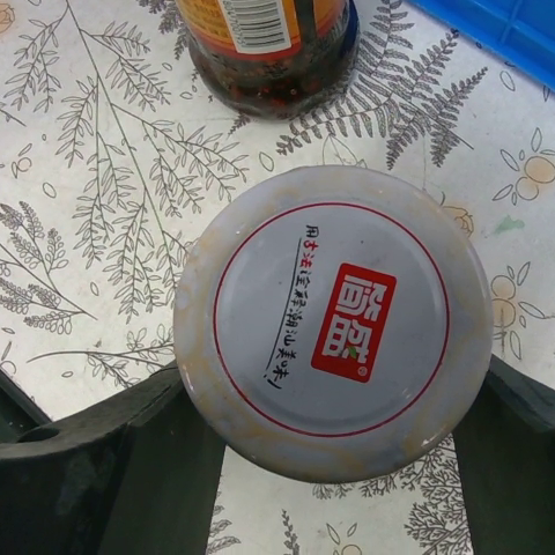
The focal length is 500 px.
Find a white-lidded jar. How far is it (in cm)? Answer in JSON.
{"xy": [332, 305], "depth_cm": 9.3}
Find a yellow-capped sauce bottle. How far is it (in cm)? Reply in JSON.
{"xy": [271, 46], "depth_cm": 16.5}
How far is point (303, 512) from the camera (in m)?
0.177
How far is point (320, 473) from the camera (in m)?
0.088
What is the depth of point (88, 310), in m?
0.193
